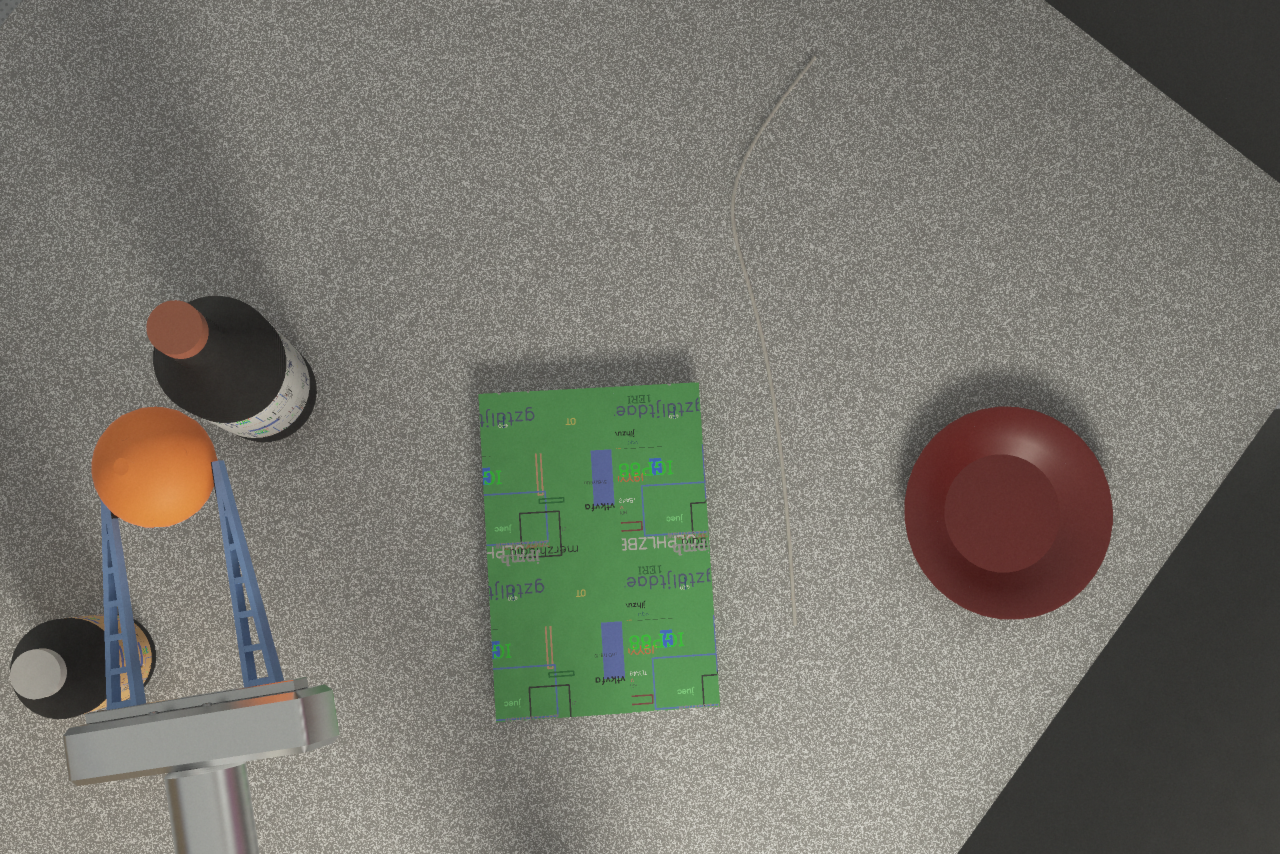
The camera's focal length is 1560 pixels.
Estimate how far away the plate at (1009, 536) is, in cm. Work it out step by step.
True span ≈ 15.8 cm
Edge pixels: (1009, 407), (1009, 619)
Apparent span = 619 − 407 = 212 px
Depth = focal length × true span / apparent span = 1560 × 15.8 / 212 = 116.3 cm
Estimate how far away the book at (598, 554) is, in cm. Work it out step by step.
True span ≈ 23.7 cm
Edge pixels: (589, 388), (608, 714)
Apparent span = √((608 − 589)² + (714 − 388)²) = 327 px
Depth = focal length × true span / apparent span = 1560 × 23.7 / 327 = 113.1 cm
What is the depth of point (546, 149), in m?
1.179
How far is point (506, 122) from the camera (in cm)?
117.9
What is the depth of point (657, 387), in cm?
115.1
